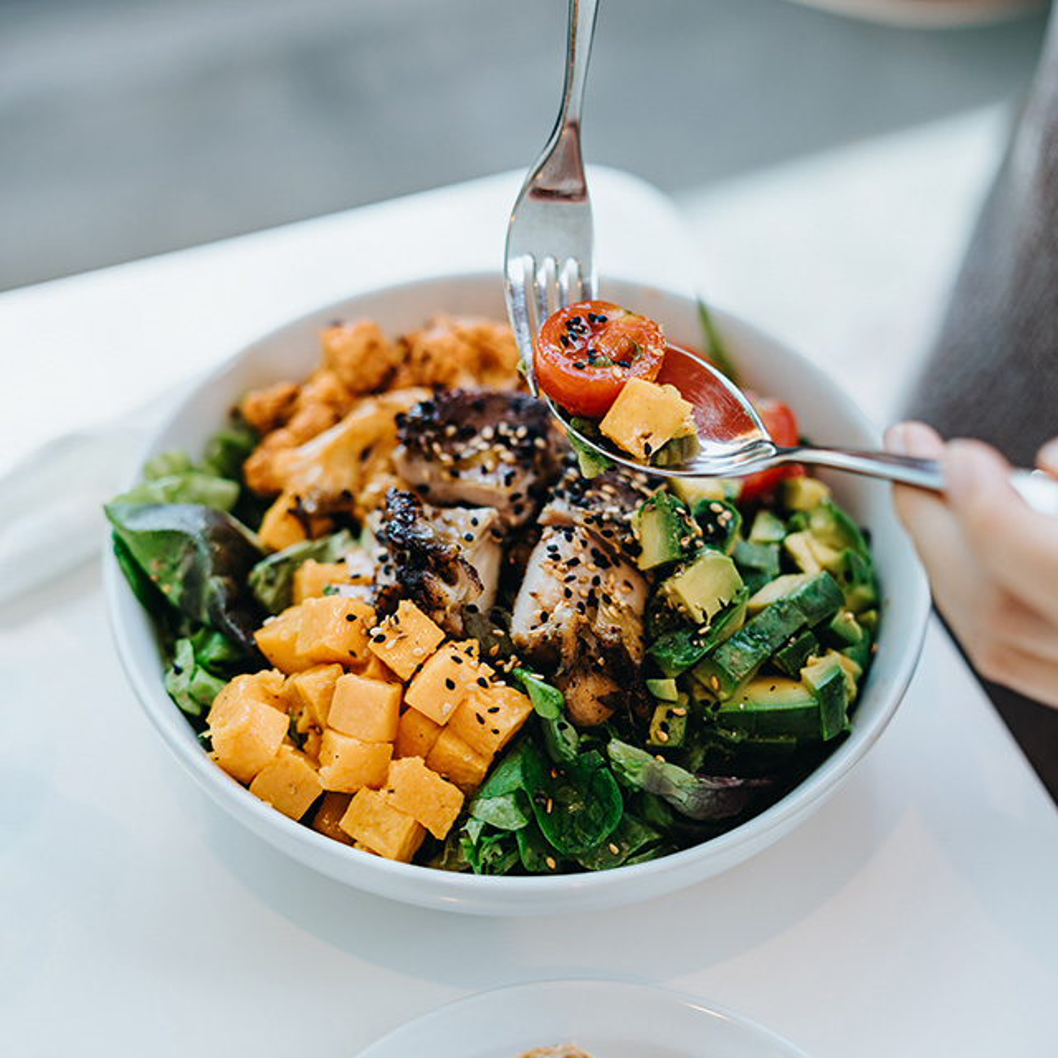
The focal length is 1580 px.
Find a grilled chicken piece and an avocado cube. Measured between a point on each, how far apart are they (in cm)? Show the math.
Grilled chicken piece: pixel (582, 622), depth ≈ 39.5 cm
Avocado cube: pixel (772, 710), depth ≈ 38.2 cm
Offset across the image ≈ 5.0 cm
Depth offset = 39.5 − 38.2 = 1.3 cm
Total distance = √(offset across the image² + depth offset²) = √(5.0² + 1.3²) = 5.2 cm
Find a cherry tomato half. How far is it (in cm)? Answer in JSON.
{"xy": [595, 356], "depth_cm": 38.6}
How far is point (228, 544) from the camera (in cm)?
42.7
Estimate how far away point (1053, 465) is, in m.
0.323
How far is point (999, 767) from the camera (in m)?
0.416
